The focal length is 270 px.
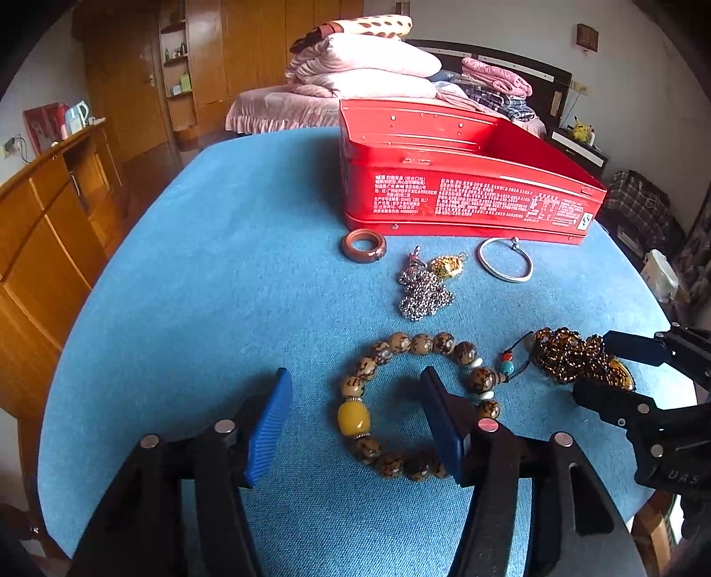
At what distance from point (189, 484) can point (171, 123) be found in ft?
12.236

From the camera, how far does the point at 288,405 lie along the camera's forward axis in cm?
10.7

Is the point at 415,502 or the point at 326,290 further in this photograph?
the point at 326,290

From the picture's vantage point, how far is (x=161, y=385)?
0.115 metres

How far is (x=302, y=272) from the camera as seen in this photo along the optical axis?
0.552 feet

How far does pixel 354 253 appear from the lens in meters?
0.172

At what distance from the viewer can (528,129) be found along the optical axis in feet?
4.425

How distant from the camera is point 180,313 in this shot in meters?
0.145

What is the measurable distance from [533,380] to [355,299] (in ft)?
0.365

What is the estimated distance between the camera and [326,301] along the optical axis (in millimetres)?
154

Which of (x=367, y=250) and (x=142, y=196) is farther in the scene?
(x=142, y=196)

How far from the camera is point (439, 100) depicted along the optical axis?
1.086 metres

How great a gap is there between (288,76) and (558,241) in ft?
4.839

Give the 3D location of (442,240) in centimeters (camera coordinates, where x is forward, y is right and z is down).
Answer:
(19.3, 6.5, -4.6)

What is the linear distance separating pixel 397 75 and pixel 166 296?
52.44 inches

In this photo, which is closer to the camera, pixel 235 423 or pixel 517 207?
pixel 235 423

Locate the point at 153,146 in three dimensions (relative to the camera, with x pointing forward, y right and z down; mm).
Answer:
(2312, -2559, -1978)
